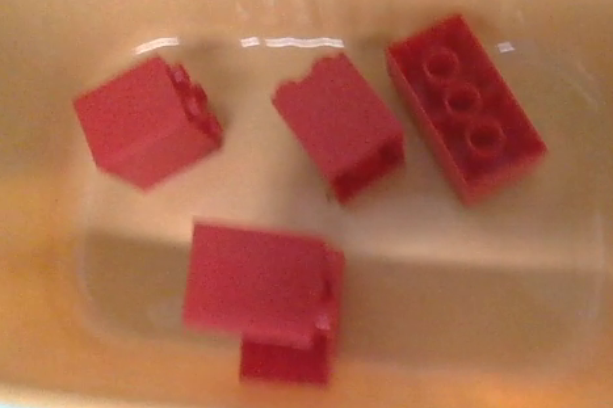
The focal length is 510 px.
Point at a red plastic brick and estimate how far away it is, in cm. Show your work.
Pixel: (481, 135)
Opposite edges: (416, 35), (507, 179)
Span in pixels = √((507 − 416)² + (179 − 35)²) = 170 px
Actual span ≈ 6.3 cm
Distance from the camera = focal length × actual span / span in pixels = 510 × 6.3 / 170 = 18.9 cm
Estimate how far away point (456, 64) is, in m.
0.19
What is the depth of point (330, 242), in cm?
20.3
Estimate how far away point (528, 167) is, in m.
0.18
